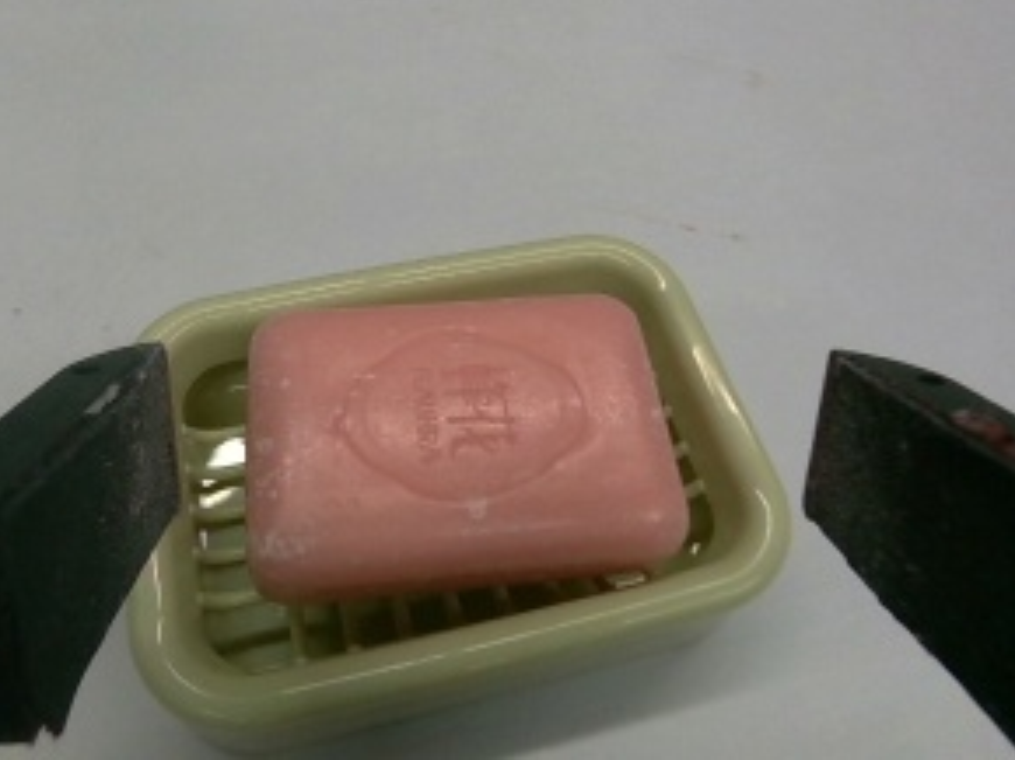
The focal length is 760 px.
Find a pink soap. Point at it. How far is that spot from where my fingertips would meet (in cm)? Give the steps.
Where the fingertips would meet: at (485, 383), depth ≈ 11.2 cm
Pink soap: at (460, 453), depth ≈ 13.0 cm
Ahead = object depth − fingertip depth = 13.0 − 11.2 = 1.8 cm
Right of the fingertips ≈ -0.3 cm
Down from the fingertips ≈ 1.3 cm
Straight-line distance = √(ahead² + right² + down²) = √(1.8² + (-0.3)² + 1.3²) = 2.2 cm
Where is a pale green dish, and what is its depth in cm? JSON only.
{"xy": [278, 677], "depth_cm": 12.4}
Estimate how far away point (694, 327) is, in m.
0.162
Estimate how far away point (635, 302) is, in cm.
17.0
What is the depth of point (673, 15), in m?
0.272
